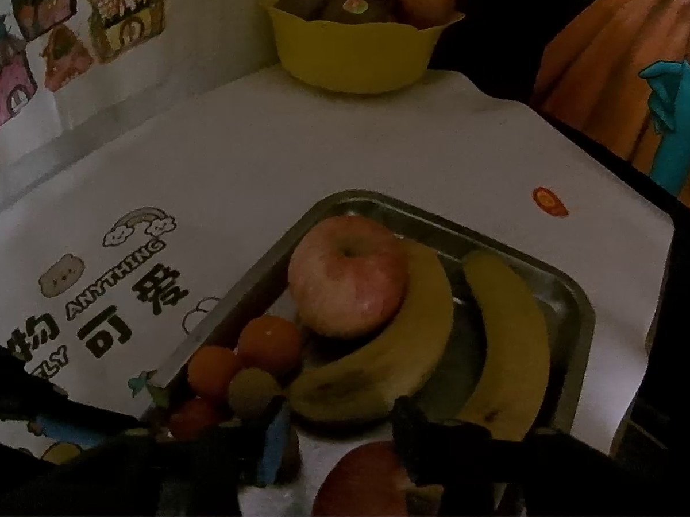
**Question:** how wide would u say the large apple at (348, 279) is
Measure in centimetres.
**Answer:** 6.3 centimetres.

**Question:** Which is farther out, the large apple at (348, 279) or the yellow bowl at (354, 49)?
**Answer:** The yellow bowl.

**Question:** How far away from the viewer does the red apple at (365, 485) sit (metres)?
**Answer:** 0.142 metres.

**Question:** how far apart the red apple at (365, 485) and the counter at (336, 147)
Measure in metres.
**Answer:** 0.295 metres.

